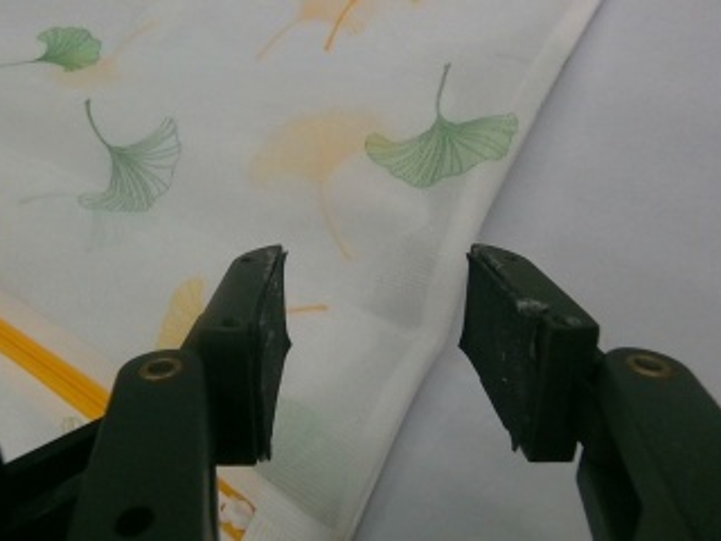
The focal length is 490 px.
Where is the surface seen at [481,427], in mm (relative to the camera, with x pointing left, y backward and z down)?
(-36, -147, 47)

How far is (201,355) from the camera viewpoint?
72mm

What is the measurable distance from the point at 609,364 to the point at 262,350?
5.1cm

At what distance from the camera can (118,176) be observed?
0.215 m

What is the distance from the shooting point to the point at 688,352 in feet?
0.470

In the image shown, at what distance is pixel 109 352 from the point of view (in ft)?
0.593

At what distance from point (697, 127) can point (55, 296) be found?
249 millimetres

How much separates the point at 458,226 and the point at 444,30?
96 mm

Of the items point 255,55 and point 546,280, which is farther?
point 255,55

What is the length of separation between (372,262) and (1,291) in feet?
0.525

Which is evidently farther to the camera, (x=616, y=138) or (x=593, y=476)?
(x=616, y=138)

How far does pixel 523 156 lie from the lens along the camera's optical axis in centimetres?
17.9

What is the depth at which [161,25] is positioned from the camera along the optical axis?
252mm

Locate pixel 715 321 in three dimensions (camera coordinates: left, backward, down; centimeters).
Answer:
(-10.4, -14.5, 1.5)

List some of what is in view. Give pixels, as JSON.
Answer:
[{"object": "hem", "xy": [458, 294]}]

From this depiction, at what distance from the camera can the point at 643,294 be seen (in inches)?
5.98

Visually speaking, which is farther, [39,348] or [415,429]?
[39,348]

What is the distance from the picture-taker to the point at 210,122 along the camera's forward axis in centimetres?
21.6
